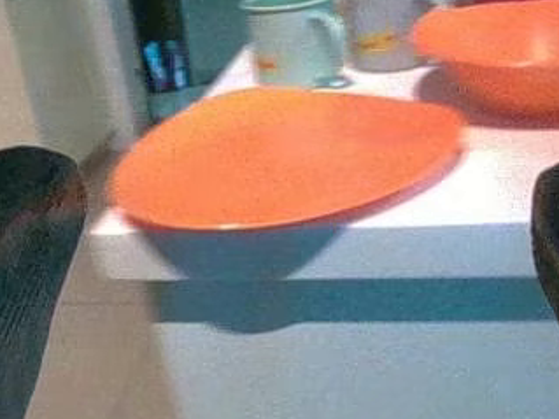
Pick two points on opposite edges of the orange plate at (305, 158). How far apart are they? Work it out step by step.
Real span ≈ 22.8 cm
Opposite edges: (121, 158), (461, 158)
Apparent span = 461 - 121 = 340 px
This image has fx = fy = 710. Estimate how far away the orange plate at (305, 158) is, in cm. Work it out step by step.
Distance = focal length * real span / apparent span = 710 * 22.8 / 340 = 47.6 cm
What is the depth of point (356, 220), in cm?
39.1
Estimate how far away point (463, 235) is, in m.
0.376
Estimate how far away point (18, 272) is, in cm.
7.8
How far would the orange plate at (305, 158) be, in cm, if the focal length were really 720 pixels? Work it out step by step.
Distance = focal length * real span / apparent span = 720 * 22.8 / 340 = 48.3 cm
